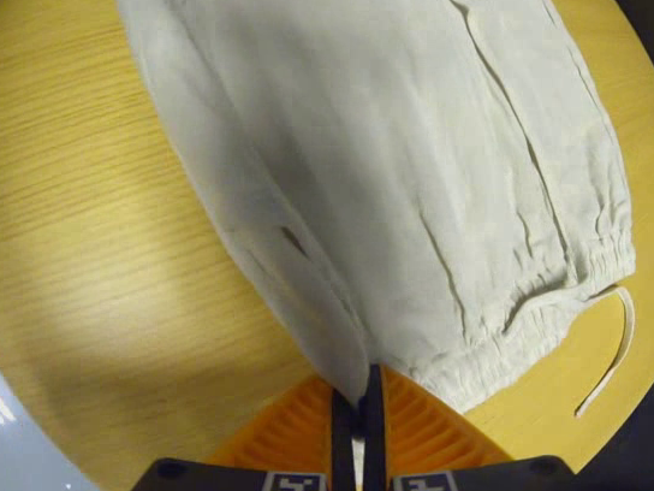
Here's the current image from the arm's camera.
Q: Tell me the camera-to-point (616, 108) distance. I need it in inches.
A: 11 inches
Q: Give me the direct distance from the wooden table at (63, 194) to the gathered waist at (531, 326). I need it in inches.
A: 10 inches
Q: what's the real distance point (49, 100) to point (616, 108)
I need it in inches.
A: 17 inches
